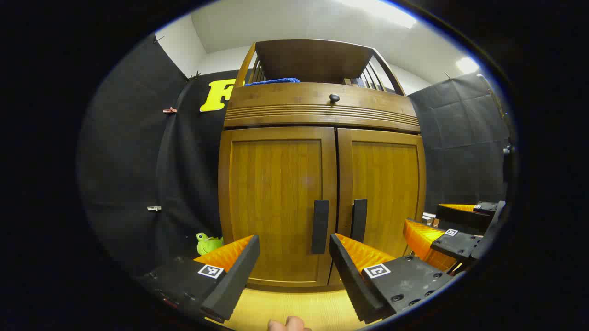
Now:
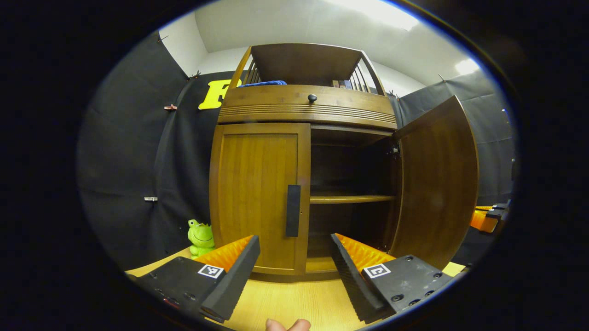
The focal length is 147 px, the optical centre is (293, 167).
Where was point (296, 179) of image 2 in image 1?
[321, 193]
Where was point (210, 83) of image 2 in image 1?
[212, 84]
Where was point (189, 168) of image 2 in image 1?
[194, 175]
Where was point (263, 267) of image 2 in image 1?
[285, 281]
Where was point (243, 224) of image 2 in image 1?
[261, 242]
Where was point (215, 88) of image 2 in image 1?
[216, 89]
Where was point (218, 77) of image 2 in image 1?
[219, 77]
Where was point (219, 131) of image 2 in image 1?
[226, 137]
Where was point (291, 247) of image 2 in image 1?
[313, 260]
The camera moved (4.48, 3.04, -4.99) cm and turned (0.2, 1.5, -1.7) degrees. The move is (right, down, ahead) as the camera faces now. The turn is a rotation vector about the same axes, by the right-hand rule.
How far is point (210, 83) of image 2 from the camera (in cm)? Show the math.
In image 1: (212, 84)
Lens distortion: too large to triangulate
Depth ≈ 86.2 cm
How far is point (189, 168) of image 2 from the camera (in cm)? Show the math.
In image 1: (194, 175)
Lens distortion: too large to triangulate
Depth ≈ 80.0 cm
